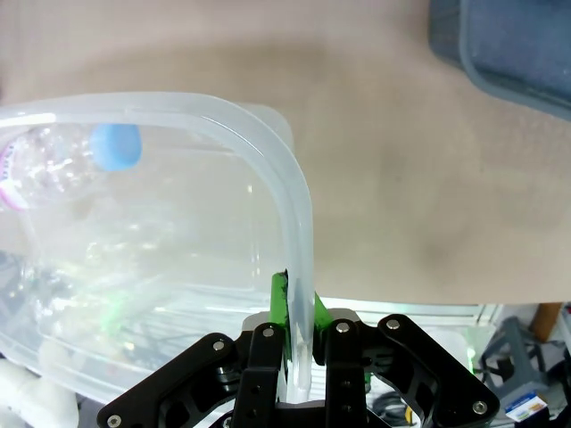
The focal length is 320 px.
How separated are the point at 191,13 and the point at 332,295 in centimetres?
34.3

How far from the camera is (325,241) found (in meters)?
0.343

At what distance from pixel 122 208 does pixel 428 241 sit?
347 millimetres

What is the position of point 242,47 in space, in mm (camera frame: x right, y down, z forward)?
(-39, -153, 257)

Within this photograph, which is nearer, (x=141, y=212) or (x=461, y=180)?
(x=461, y=180)

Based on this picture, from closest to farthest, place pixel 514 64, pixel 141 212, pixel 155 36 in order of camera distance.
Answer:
pixel 514 64
pixel 155 36
pixel 141 212

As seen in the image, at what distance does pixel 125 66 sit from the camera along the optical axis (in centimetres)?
28.2

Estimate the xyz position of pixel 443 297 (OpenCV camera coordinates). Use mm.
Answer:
(191, 93, 352)

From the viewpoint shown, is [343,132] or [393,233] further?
[393,233]

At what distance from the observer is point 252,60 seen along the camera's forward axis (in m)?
0.262

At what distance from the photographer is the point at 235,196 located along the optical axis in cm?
32.4

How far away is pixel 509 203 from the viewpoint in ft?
0.910

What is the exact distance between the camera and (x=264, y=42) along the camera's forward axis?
0.252 metres

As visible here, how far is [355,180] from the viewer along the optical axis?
302mm

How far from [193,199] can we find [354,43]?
0.222 meters

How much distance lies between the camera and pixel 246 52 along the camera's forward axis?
0.848 feet

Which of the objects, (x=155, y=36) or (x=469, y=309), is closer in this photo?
(x=155, y=36)

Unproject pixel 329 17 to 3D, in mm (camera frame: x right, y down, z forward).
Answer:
(36, -169, 231)

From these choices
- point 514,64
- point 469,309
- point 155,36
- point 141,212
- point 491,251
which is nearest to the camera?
point 514,64

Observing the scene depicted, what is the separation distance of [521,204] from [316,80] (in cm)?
24.3

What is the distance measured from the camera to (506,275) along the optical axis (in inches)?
12.57

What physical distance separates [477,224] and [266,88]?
25.0cm

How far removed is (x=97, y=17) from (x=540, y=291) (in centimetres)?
61.9
